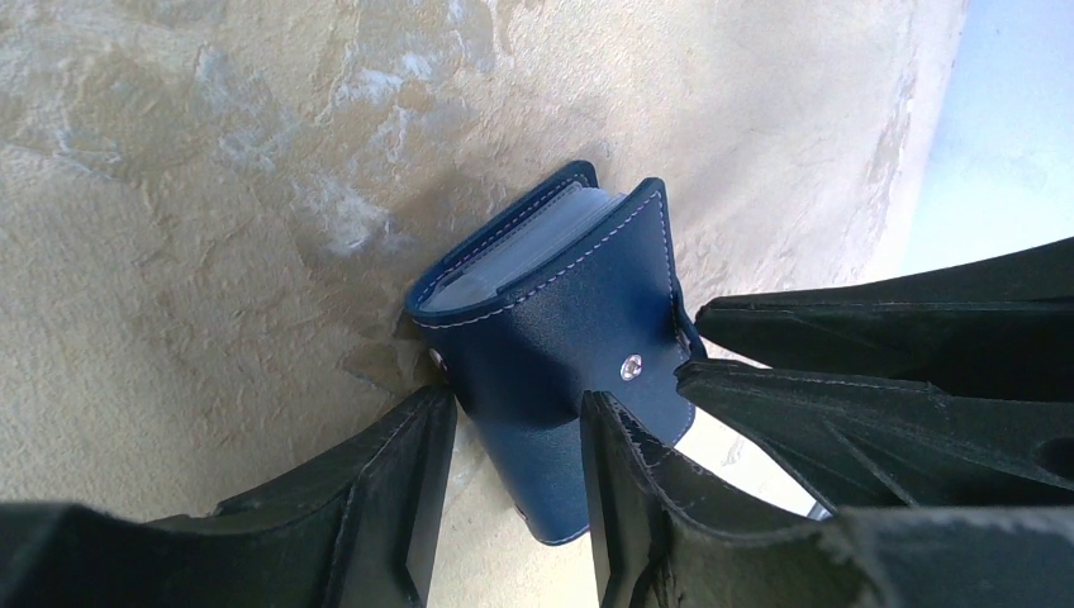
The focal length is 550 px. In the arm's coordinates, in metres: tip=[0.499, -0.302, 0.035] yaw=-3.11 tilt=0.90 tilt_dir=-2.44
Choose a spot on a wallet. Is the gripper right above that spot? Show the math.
Wallet: at (546, 310)
Spot straight below the gripper: (517, 396)
Error right in the picture ≈ 0.002 m
Error up in the picture ≈ 0.026 m
Picture right, in the arm's axes = (cos(yaw), sin(yaw)) = (cos(-3.11), sin(-3.11)) = (-1.000, -0.032)
Picture up, in the arm's axes = (-sin(yaw), cos(yaw)) = (0.032, -1.000)
Move = error right × picture right + error up × picture up = 0.002 × (-1.000, -0.032) + 0.026 × (0.032, -1.000) = (-0.001, -0.026) m
Target = tip + move = (0.499, -0.302) + (-0.001, -0.026) = (0.498, -0.328) m
Distance to move = √((-0.001)² + (-0.026)²) = 0.026 m
Lined up (within 0.02 m)? 0.026 ≥ 0.02, so no
